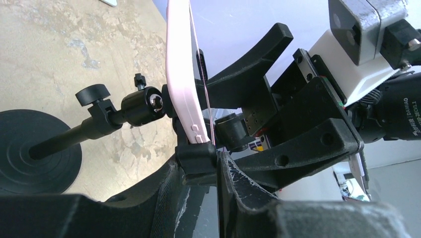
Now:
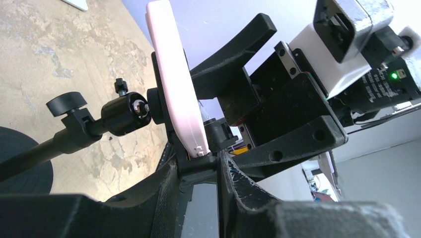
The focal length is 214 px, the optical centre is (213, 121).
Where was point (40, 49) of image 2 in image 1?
[71, 42]
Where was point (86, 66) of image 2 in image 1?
[112, 58]
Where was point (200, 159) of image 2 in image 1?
moved
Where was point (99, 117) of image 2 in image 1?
[120, 108]
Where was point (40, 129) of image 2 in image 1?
[68, 115]
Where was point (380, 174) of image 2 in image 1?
out of view
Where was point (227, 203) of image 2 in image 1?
on the gripper
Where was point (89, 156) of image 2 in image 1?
[110, 142]
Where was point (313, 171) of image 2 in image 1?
[345, 175]
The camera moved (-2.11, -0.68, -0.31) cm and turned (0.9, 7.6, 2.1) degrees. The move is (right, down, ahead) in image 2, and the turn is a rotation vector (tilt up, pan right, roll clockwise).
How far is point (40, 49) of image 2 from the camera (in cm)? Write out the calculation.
Same point in image 1: (71, 42)
Lens distortion: small
Corrected for the turn = (71, 42) rotated by (-0.9, -7.6, -2.1) degrees = (24, 44)
Shift in x = 24 − 40 = -16 px
Pixels from centre = 24 − 213 = -189 px
Depth = (focal length × move right − pixels from centre × move ahead) / shift = (214 × (-2.11) − (-189) × (-0.31)) / (-16) = (-451.54 − 58.59) / (-16) = -510.13 / (-16) = 31.9 cm
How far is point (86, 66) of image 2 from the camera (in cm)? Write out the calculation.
Same point in image 1: (112, 58)
Lens distortion: small
Corrected for the turn = (112, 58) rotated by (-0.9, -7.6, -2.1) degrees = (73, 61)
Shift in x = 73 − 86 = -13 px
Pixels from centre = 73 − 213 = -140 px
Depth = (focal length × move right − pixels from centre × move ahead) / shift = (214 × (-2.11) − (-140) × (-0.31)) / (-13) = (-451.54 − 43.4) / (-13) = -494.94 / (-13) = 38.1 cm
